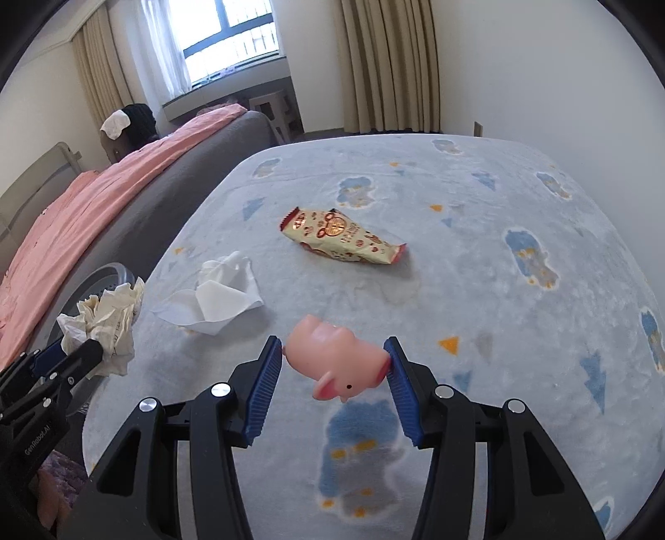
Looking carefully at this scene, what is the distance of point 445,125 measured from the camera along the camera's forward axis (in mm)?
1384

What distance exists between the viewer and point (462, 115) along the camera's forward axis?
1063 millimetres

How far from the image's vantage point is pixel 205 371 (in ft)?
0.598

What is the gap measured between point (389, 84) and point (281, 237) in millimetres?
1709

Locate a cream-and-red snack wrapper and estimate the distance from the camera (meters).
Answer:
[341, 241], 0.224 meters

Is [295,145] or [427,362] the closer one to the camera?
[427,362]

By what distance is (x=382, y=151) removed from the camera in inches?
16.01

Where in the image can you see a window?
(237, 42)

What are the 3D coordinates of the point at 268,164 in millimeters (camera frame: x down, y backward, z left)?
(-221, -449, 125)

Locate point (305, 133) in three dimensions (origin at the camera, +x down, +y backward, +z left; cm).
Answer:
(-119.5, -185.9, 22.9)

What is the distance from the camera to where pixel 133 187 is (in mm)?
469

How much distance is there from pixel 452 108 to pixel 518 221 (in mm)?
1435

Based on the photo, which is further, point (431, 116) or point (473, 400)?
point (431, 116)

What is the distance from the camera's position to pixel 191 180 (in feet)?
1.998

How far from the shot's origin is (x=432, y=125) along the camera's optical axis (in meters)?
1.504

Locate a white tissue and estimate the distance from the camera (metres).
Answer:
(215, 294), 0.199 metres

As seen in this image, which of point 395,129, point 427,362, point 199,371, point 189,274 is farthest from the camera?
point 395,129

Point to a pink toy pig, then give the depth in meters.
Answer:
(336, 362), 0.103 meters

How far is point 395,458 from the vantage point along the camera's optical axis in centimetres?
12.3

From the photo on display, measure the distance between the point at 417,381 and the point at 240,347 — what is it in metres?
0.156

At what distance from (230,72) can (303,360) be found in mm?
2888
